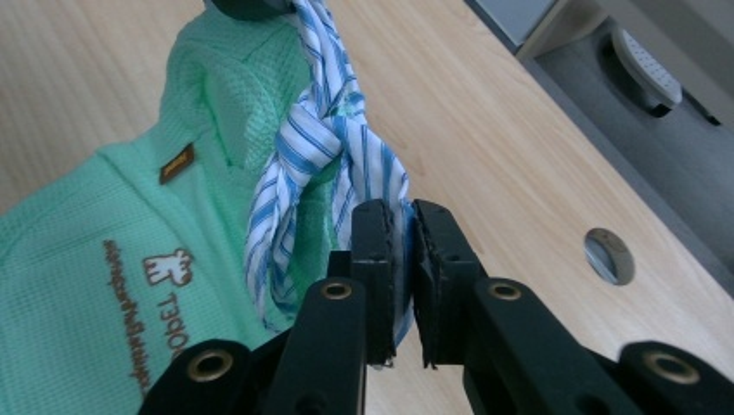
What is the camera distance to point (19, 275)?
18.0 centimetres

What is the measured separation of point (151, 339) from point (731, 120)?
4.310 feet

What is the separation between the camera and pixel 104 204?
0.664 ft

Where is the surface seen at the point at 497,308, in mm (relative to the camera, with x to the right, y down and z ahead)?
(23, 17, 65)

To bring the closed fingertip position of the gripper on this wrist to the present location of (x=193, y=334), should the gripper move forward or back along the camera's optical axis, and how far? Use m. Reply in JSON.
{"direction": "forward", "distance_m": 0.075}

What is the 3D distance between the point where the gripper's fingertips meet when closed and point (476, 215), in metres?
0.182

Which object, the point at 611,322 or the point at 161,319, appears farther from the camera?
the point at 611,322

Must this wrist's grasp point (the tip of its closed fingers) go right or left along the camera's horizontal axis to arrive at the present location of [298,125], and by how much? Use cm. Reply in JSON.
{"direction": "left", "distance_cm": 2.6}

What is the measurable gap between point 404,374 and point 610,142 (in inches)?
51.84

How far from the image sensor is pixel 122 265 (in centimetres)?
19.3

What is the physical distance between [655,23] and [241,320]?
4.081ft

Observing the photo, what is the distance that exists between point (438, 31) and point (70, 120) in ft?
1.010

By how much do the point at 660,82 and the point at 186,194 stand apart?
5.414 ft

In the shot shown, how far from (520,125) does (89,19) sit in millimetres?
344

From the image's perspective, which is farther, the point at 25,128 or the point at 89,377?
the point at 25,128

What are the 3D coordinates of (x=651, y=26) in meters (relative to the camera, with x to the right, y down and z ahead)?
(0.748, -0.475, 0.974)

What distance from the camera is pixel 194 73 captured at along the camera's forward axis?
0.145 metres

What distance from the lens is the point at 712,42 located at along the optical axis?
2.974 feet

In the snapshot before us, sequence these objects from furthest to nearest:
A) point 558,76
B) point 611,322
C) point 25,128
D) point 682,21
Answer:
point 558,76 → point 682,21 → point 611,322 → point 25,128

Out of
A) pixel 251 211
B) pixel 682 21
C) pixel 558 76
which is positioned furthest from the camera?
pixel 558 76

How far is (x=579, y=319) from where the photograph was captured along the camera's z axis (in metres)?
0.264

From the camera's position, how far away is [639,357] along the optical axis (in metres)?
0.057

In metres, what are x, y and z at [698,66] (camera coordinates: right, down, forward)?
(0.844, -0.360, 0.946)

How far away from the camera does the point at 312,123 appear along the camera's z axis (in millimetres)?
96

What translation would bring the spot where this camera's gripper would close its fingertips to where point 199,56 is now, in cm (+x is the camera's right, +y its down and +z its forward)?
(-6.6, -6.1, 1.7)

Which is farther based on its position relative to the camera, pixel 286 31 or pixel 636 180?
pixel 636 180

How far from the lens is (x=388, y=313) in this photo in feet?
0.249
